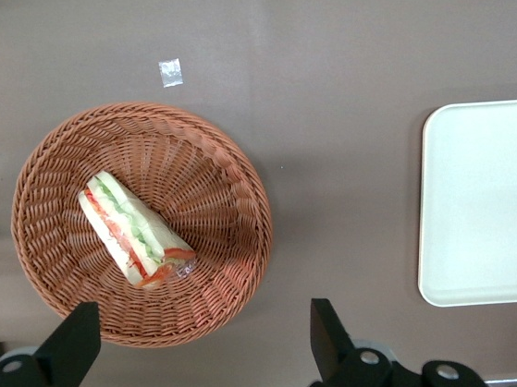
the wrapped triangular sandwich at (135, 232) left or right of hand: Left
the cream tray at (476, 206) left or right of hand: Right
the cream tray at (476, 206) approach-axis distance ahead of gripper: 289 millimetres
remaining fingertip advance to the round reddish-brown wicker basket at (207, 169): 278 millimetres
Wrist-cam up/down from the tool axis toward the round reddish-brown wicker basket at (207, 169): Up
the wrapped triangular sandwich at (135, 232) distance along gripper axis: 191 millimetres
